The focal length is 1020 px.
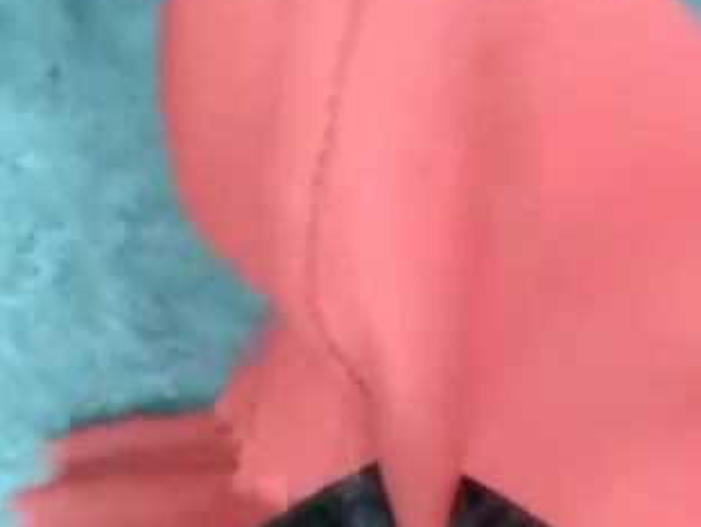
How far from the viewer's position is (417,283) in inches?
5.15

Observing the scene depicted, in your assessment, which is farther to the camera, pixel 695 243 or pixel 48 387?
pixel 48 387

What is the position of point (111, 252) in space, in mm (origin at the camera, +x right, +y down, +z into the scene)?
(-35, -1, 157)

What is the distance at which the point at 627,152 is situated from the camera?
0.132 metres

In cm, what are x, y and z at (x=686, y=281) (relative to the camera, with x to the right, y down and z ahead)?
(4.6, 0.2, 13.7)

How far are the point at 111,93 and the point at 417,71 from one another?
1.83 inches

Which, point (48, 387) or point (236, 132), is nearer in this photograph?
point (236, 132)

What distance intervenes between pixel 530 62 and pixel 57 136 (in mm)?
68

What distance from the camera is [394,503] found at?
0.128m

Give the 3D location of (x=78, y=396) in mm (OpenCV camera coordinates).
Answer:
(-42, 21, 166)

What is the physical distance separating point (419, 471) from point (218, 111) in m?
0.052

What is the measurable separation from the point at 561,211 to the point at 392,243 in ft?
0.079

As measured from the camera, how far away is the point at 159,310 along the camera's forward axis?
0.159 m

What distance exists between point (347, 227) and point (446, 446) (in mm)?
32

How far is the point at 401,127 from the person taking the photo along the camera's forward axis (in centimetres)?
12.7

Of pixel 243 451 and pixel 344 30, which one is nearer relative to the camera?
pixel 344 30

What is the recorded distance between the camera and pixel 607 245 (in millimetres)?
136

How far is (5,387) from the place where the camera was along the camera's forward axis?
16.8 cm

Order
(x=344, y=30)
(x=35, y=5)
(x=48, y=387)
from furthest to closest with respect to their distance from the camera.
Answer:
1. (x=48, y=387)
2. (x=35, y=5)
3. (x=344, y=30)

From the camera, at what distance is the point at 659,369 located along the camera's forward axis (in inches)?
5.55

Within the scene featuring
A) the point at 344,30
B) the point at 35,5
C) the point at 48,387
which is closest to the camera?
the point at 344,30

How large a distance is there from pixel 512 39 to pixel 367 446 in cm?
5.6

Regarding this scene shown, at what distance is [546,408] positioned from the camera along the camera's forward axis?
0.466 ft
